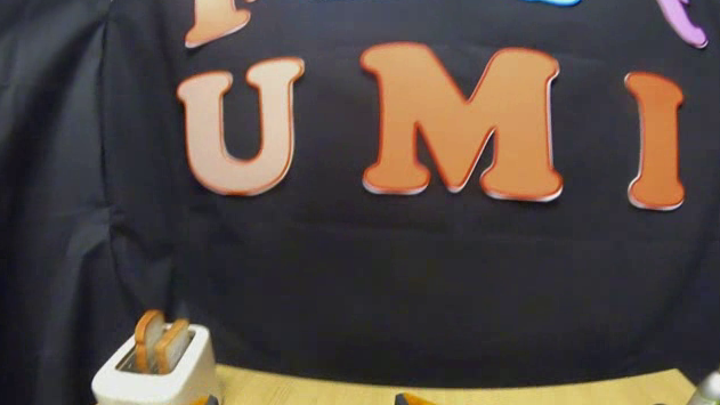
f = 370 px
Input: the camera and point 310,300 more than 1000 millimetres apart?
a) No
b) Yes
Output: a) No
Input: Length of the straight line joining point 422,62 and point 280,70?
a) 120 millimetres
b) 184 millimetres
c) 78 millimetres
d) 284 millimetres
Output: d) 284 millimetres
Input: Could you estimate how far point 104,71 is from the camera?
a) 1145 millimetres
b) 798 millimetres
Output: b) 798 millimetres
